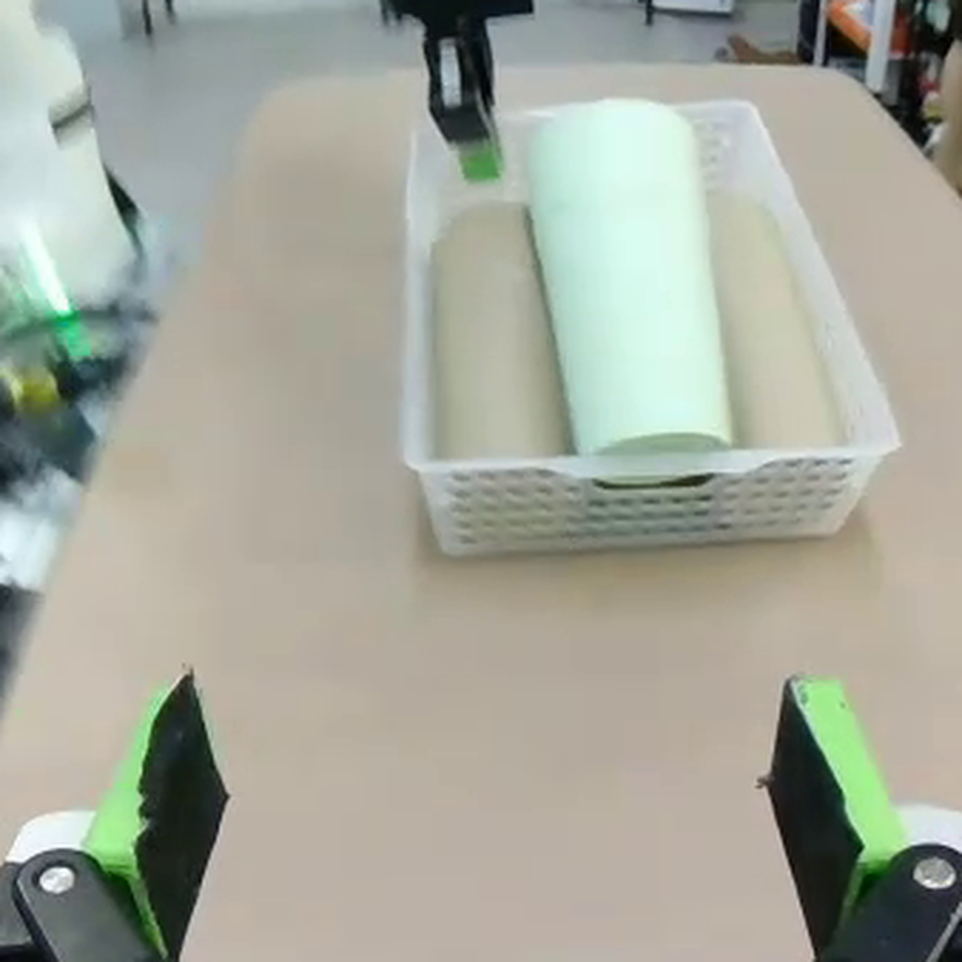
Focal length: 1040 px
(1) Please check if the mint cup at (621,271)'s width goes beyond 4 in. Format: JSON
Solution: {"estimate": false}
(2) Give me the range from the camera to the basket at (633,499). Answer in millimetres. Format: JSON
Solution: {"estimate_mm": 439}
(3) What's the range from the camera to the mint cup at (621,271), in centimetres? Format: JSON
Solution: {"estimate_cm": 42.4}
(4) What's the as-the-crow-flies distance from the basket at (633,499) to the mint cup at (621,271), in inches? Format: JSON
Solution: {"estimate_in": 3.8}
